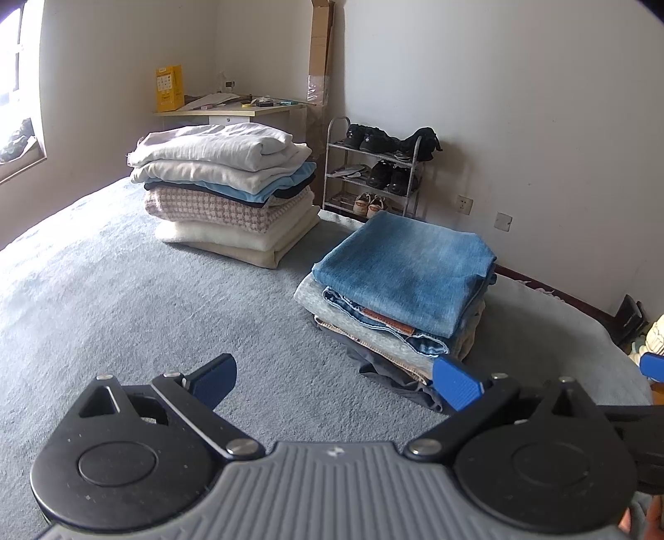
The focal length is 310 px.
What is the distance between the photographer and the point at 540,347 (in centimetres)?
38.4

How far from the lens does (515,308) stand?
44.8 cm

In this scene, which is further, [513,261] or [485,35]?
[513,261]

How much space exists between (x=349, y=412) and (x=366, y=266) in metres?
0.169

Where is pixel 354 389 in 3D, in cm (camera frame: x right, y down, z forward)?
(2.1, 13.0, 36.4)

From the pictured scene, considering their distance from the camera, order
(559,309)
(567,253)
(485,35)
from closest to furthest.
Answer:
1. (559,309)
2. (485,35)
3. (567,253)

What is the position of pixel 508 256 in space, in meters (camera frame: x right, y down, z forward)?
(0.874, -0.132, 1.408)

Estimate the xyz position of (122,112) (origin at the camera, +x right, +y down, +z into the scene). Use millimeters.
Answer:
(-1255, -993, 1281)

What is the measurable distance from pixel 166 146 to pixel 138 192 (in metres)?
0.548

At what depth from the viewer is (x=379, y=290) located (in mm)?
303

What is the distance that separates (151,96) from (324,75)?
3.555ft

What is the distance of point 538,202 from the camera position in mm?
1200

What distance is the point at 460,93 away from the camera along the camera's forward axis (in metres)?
1.144

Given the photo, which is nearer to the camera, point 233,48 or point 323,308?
point 323,308

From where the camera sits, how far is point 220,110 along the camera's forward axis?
4.226ft

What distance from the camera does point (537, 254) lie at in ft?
4.336

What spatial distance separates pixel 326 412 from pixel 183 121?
6.236 ft

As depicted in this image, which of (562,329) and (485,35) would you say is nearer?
(562,329)

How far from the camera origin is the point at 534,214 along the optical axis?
1.238 m

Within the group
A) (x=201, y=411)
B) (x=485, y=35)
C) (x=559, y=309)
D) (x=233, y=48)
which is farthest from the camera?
(x=233, y=48)

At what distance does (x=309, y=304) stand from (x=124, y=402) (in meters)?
0.321

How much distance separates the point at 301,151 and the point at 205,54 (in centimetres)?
193.7

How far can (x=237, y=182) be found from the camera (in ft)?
1.361
